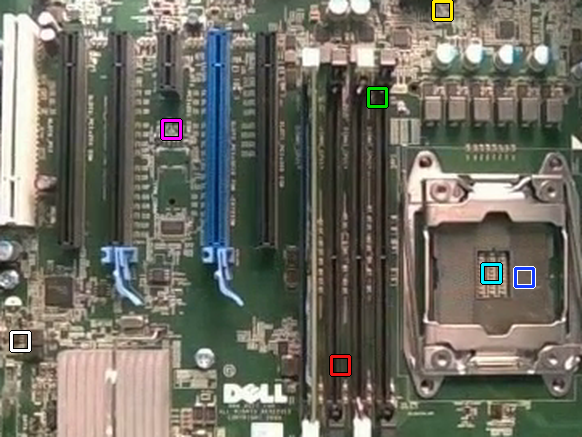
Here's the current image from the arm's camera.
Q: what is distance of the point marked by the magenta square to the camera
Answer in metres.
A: 0.273 m.
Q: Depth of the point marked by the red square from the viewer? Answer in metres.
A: 0.263 m.
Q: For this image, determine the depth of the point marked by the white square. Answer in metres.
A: 0.265 m.
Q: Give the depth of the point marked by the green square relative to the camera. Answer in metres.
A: 0.271 m.
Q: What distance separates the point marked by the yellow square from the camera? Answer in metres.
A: 0.278 m.
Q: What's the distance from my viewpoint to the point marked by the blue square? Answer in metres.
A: 0.267 m.
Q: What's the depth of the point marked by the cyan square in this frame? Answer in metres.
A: 0.268 m.
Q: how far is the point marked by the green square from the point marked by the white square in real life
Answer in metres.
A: 0.183 m.
